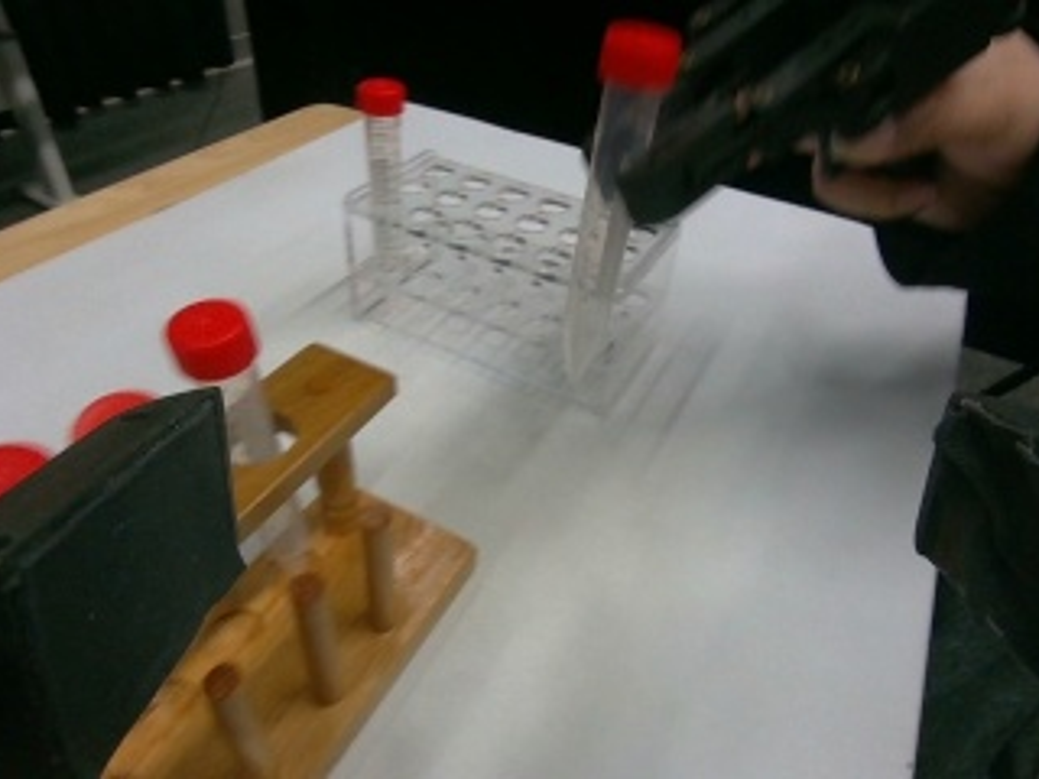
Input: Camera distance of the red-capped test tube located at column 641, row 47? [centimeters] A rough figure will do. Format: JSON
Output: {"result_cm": 19}
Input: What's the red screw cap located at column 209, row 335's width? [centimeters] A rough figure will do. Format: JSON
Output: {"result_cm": 2}
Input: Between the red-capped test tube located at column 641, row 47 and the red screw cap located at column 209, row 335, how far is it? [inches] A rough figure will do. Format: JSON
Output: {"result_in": 5}
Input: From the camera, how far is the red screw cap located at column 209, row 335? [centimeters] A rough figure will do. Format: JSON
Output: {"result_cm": 17}
